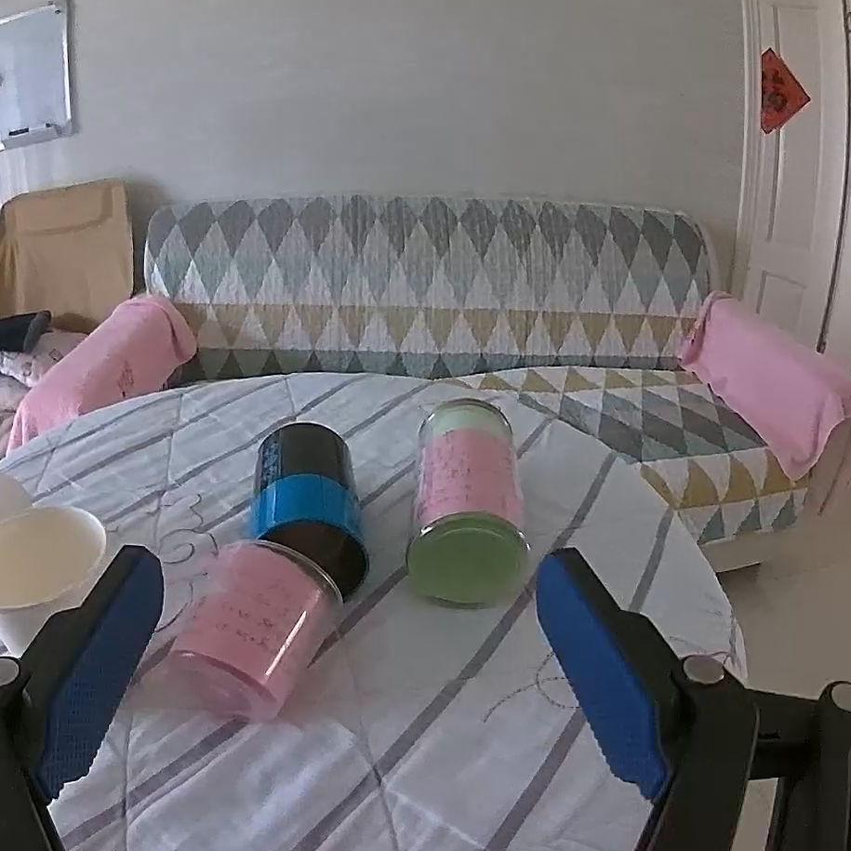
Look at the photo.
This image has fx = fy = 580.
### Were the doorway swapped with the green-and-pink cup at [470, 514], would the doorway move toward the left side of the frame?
Yes.

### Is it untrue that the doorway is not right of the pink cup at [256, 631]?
Yes.

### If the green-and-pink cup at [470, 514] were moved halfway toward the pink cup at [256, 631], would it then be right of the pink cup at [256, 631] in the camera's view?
Yes.

